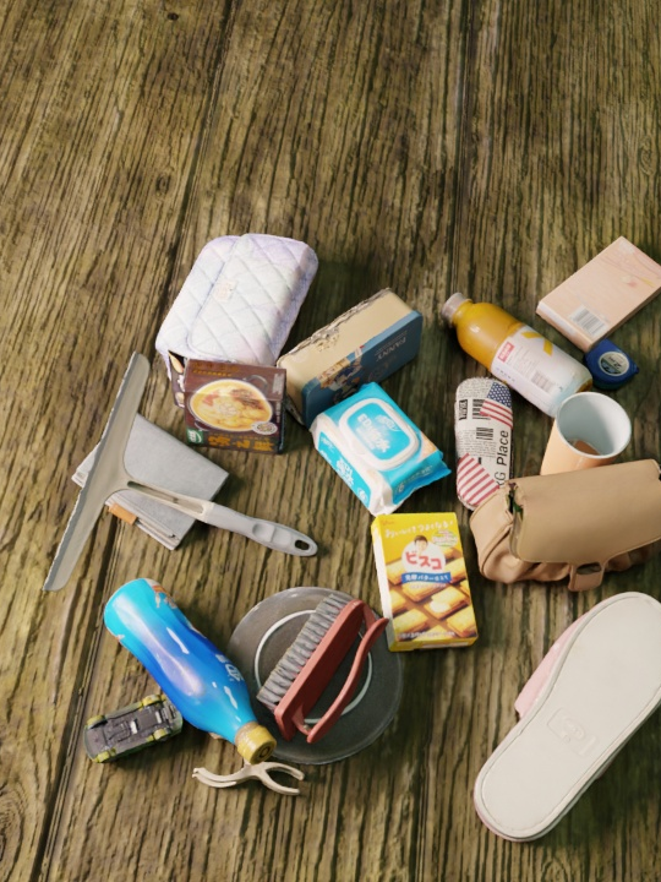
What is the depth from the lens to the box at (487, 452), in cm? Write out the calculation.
Edges: (475, 377), (475, 509)
Real size across the line of sight ≈ 14.5 cm
Apparent size = 509 − 377 = 132 px
Focal length ≈ 1120 px
Distance from the camera = focal length × real size ÷ apparent size = 1120 × 14.5 ÷ 132 = 123.0 cm
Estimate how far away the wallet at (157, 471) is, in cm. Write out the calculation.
Edges: (87, 455), (193, 525)
Real size across the line of sight ≈ 13.2 cm
Apparent size = √((193 − 87)² + (525 − 455)²) = 127 px
Distance from the camera = focal length × real size ÷ apparent size = 1120 × 13.2 ÷ 127 = 116.4 cm
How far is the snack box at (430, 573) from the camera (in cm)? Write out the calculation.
Edges: (414, 513), (434, 648)
Real size across the line of sight ≈ 13.8 cm
Apparent size = √((434 − 414)² + (648 − 513)²) = 136 px
Distance from the camera = focal length × real size ÷ apparent size = 1120 × 13.8 ÷ 136 = 113.6 cm
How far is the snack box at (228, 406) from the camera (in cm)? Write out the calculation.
Edges: (173, 390), (284, 390)
Real size across the line of sight ≈ 11.8 cm
Apparent size = 284 − 173 = 111 px
Distance from the camera = focal length × real size ÷ apparent size = 1120 × 11.8 ÷ 111 = 119.1 cm
